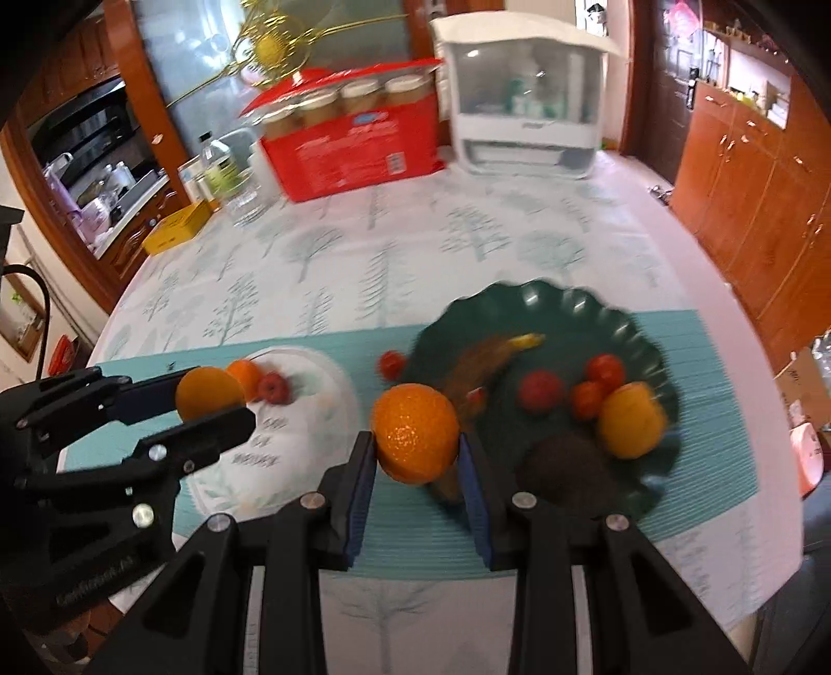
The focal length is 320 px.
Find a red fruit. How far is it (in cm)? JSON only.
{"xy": [540, 388], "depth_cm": 22.4}
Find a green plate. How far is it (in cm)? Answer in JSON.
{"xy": [578, 326], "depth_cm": 26.9}
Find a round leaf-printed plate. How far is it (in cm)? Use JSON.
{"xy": [298, 439], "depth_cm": 26.1}
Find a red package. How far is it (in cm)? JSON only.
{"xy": [333, 132], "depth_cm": 39.2}
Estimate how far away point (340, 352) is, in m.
0.307
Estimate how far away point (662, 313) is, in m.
0.278
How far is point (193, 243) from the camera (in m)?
0.521
